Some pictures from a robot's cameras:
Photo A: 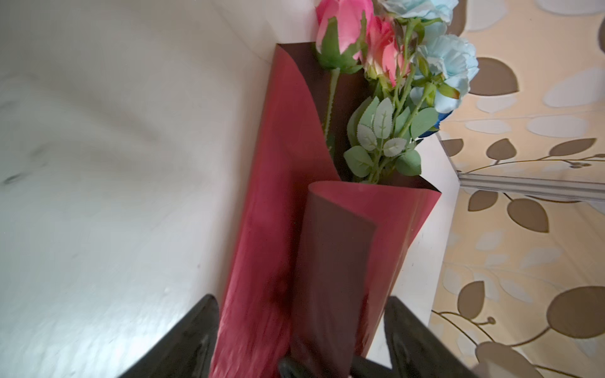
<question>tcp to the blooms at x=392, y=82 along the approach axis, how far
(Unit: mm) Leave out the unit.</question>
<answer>184</answer>
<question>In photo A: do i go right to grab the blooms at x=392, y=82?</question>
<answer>yes</answer>
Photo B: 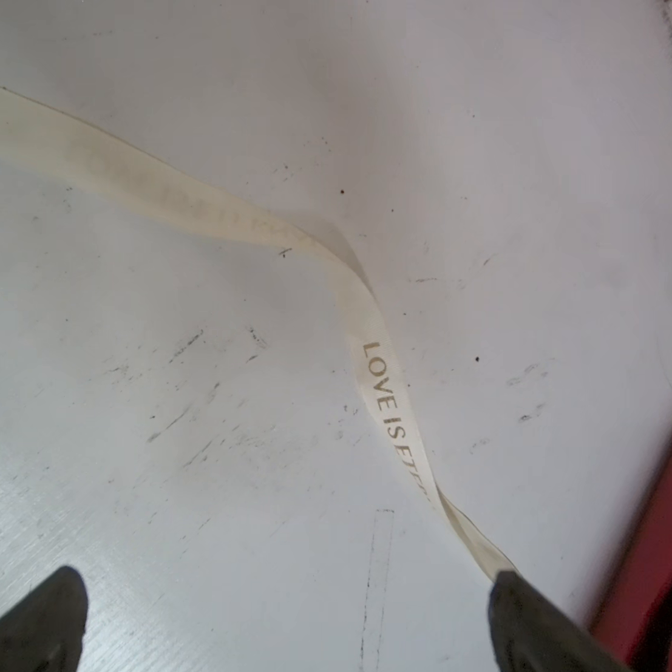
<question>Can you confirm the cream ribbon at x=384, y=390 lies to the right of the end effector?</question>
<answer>yes</answer>
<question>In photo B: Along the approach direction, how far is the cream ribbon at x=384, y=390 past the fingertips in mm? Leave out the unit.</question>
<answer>135</answer>
